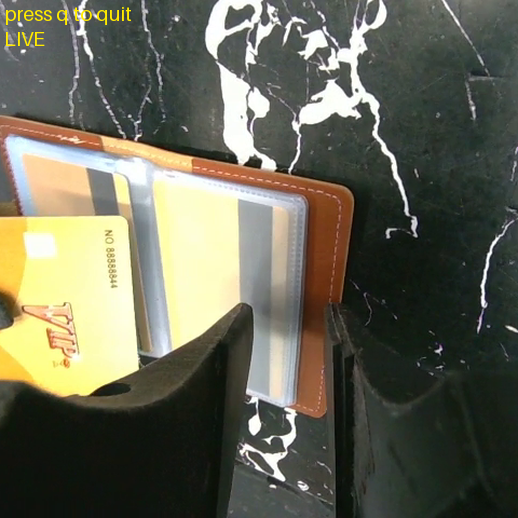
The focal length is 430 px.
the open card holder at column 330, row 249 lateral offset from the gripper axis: Right by 1.5 cm.
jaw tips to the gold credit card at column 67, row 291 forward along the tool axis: 0.9 cm.
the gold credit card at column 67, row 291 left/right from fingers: Left by 8.1 cm.
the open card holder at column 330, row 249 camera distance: 14.0 cm.
